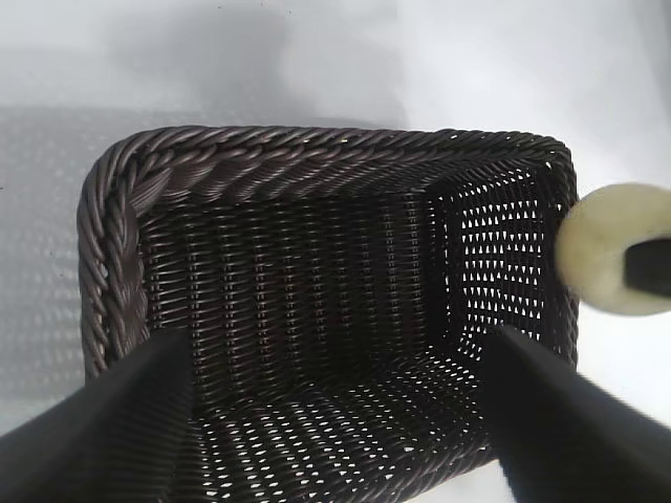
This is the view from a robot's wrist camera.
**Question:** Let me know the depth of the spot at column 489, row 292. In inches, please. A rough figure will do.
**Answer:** 14 inches.

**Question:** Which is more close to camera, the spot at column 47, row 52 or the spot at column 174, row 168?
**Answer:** The spot at column 174, row 168.

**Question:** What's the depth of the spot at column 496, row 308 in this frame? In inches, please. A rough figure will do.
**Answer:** 14 inches.

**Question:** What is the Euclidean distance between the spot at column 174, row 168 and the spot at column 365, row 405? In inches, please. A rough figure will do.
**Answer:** 7 inches.

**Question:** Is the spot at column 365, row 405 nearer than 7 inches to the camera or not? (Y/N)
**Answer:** N.

